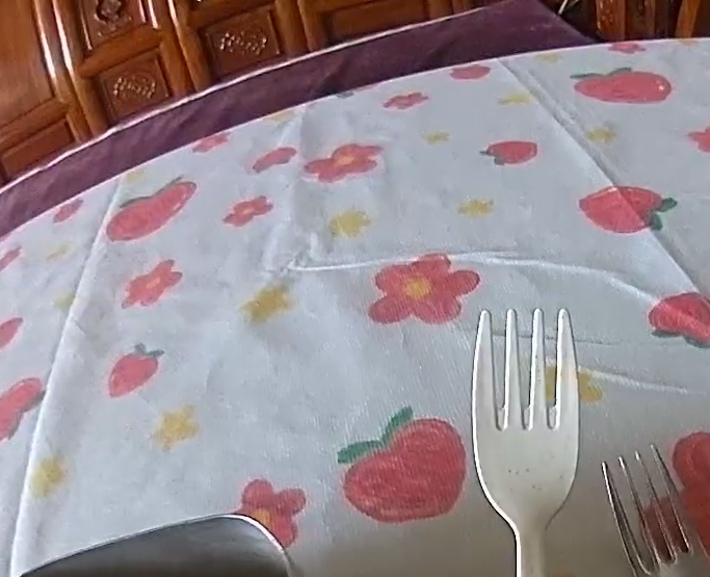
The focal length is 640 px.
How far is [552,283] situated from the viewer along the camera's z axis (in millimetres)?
300

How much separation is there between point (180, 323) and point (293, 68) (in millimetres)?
801

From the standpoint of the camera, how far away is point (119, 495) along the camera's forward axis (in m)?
0.276

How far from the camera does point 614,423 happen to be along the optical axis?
22.7 cm

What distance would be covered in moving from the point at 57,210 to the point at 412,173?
37.4cm

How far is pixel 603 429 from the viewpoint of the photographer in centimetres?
22.7

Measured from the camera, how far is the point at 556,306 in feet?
0.940

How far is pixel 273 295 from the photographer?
1.154ft

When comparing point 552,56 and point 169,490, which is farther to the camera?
point 552,56

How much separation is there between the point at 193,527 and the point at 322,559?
0.059 m

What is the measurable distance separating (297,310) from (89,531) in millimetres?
150

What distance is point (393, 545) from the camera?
0.704 feet

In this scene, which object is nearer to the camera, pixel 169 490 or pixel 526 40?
pixel 169 490

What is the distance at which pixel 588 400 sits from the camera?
239mm

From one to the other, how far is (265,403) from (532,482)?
168mm

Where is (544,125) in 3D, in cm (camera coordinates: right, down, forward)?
(12.6, -12.1, 43.7)

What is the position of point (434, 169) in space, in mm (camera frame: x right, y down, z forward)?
(48, -78, 416)

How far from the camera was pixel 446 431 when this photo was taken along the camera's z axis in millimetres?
247

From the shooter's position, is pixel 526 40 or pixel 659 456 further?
pixel 526 40

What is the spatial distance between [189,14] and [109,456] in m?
1.025

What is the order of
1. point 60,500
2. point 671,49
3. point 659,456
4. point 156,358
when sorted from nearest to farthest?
point 659,456 → point 60,500 → point 156,358 → point 671,49

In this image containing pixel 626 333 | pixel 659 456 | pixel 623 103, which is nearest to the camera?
pixel 659 456

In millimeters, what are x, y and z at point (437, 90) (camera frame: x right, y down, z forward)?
(60, -171, 530)
